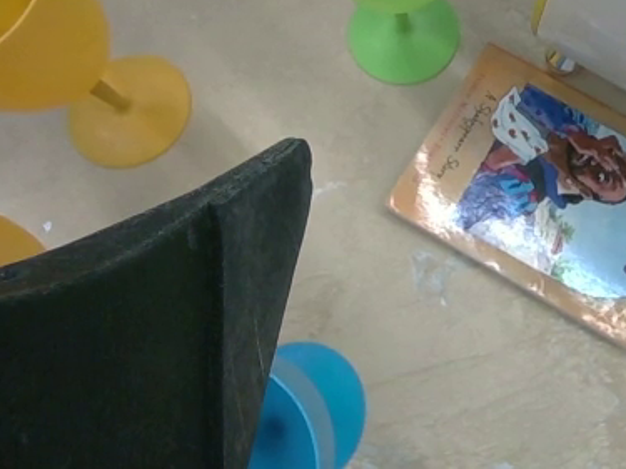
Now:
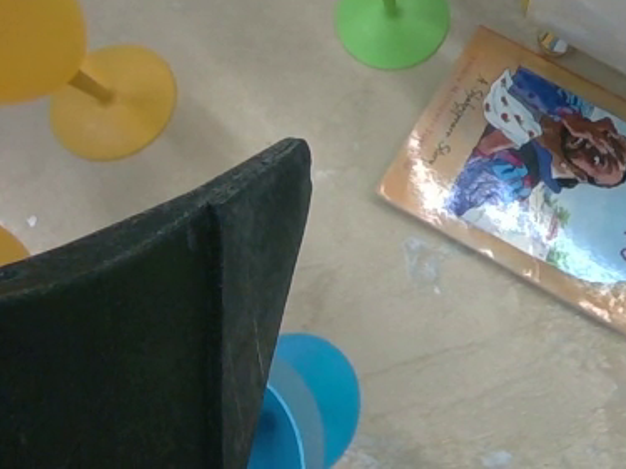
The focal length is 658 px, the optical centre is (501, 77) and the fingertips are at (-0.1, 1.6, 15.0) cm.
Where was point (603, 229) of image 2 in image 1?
[607, 245]
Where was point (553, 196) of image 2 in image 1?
[558, 211]
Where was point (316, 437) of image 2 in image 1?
[329, 442]
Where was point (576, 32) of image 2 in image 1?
[584, 51]
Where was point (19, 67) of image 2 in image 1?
[46, 75]
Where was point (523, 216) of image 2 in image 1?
[529, 230]
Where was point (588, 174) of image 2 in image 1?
[593, 191]
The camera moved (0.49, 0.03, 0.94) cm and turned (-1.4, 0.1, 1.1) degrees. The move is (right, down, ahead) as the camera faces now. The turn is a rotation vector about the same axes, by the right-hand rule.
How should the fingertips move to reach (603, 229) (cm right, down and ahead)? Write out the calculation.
Match in image 1: (607, 245)
Lens distortion: small
With the camera's turn undone = (607, 245) rotated by (1.4, -0.1, -1.1) degrees = (608, 226)
Parallax in x = 608 - 603 = 5 px, too small to triangulate
Estimated depth ~ 39.1 cm
Right of the camera = (x - centre x) * depth / focal length = (603 - 501) * 39.1 / 658 = 6.1 cm
Down from the camera = (y - centre y) * depth / focal length = (229 - 77) * 39.1 / 658 = 9.0 cm
Offset = (right, down, depth) - fingertips = (6.1, 9.0, 39.1) - (-0.1, 1.6, 15.0) = (6.2, 7.4, 24.1) cm
Would closing now pinch that exact spot? no
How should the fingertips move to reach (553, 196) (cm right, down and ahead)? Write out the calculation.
Match in image 1: (558, 211)
Lens distortion: small
With the camera's turn undone = (558, 211) rotated by (1.4, -0.1, -1.1) degrees = (559, 193)
Parallax in x = 559 - 553 = 6 px, too small to triangulate
Estimated depth ~ 39.6 cm
Right of the camera = (x - centre x) * depth / focal length = (553 - 501) * 39.6 / 658 = 3.1 cm
Down from the camera = (y - centre y) * depth / focal length = (196 - 77) * 39.6 / 658 = 7.2 cm
Offset = (right, down, depth) - fingertips = (3.1, 7.2, 39.6) - (-0.1, 1.6, 15.0) = (3.2, 5.6, 24.6) cm
Would closing now pinch that exact spot? no
